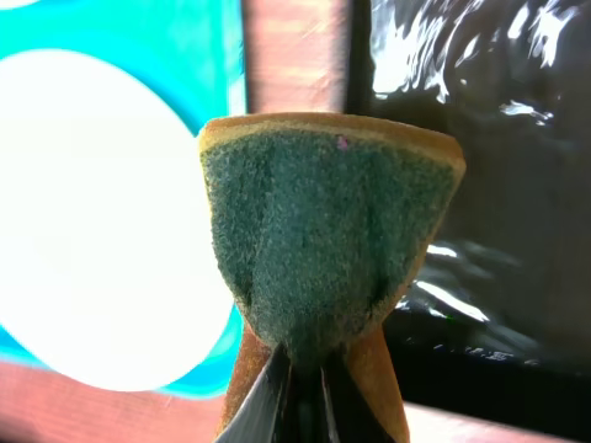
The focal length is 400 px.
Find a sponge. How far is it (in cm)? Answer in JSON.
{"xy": [334, 183], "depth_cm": 8.7}
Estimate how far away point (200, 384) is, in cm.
23.0
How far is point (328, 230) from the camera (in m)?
0.087
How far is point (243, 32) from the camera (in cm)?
17.5
